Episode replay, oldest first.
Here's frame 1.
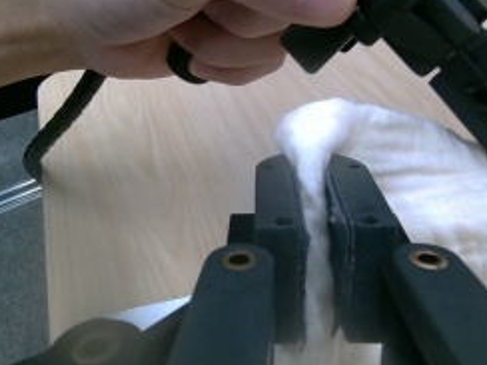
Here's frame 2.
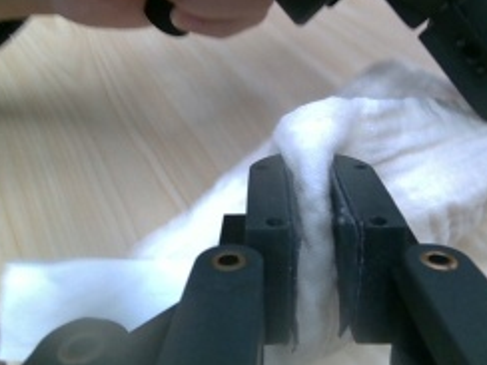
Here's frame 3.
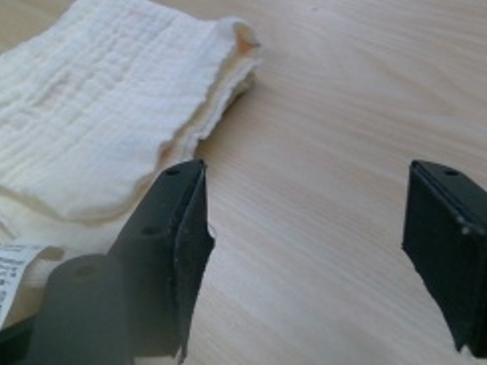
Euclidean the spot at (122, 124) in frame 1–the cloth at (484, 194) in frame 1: 27 cm
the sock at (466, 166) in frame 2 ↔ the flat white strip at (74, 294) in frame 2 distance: 15 cm
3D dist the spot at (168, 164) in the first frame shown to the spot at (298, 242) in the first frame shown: 23 cm
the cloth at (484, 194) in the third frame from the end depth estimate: 12 cm
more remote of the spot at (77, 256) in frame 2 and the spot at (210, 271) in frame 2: the spot at (77, 256) in frame 2
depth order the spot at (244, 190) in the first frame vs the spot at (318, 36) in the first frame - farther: the spot at (244, 190) in the first frame
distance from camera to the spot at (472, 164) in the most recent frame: 18 cm
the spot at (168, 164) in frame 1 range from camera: 30 cm
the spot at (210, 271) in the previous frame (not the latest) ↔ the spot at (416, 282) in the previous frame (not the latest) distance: 3 cm
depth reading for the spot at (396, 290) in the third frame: 16 cm
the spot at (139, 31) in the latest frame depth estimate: 24 cm
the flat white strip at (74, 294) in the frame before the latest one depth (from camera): 18 cm
